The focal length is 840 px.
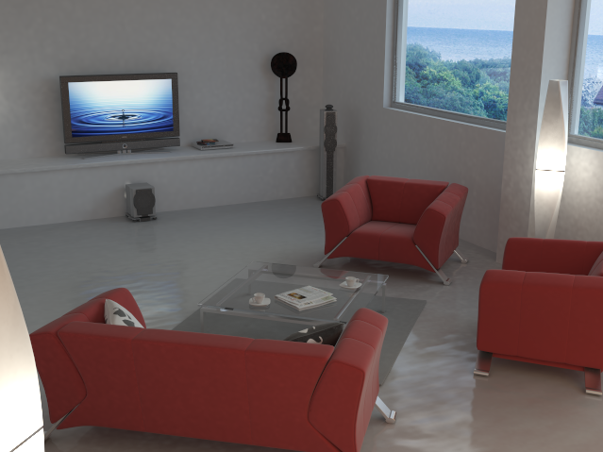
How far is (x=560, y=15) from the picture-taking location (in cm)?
715

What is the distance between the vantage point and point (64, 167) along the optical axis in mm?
9168

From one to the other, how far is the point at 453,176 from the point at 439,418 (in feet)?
14.0

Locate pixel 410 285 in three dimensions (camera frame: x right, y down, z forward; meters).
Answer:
(0.95, 0.52, 7.32)

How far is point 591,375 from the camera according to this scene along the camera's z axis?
5.32 metres

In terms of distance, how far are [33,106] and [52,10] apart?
1.07 metres

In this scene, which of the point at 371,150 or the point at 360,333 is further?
the point at 371,150

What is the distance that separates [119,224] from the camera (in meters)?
9.30

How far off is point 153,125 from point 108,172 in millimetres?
875

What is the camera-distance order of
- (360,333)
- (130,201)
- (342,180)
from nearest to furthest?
(360,333) → (130,201) → (342,180)

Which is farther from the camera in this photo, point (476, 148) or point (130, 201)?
point (130, 201)

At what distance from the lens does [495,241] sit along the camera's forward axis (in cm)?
829

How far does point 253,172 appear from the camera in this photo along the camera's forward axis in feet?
33.7

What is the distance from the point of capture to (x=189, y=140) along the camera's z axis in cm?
1044

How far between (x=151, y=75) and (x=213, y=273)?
10.6 feet

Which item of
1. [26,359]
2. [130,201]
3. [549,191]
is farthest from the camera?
[130,201]

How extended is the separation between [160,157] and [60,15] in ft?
6.23

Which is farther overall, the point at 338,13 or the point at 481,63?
the point at 338,13

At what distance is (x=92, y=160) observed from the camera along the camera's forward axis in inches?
371

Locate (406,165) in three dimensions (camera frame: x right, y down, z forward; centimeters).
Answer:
(119, -69, 956)

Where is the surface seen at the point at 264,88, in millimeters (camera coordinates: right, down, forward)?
(-470, -1758, 10745)

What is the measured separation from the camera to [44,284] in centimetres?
728

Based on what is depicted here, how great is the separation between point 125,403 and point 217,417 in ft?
1.67
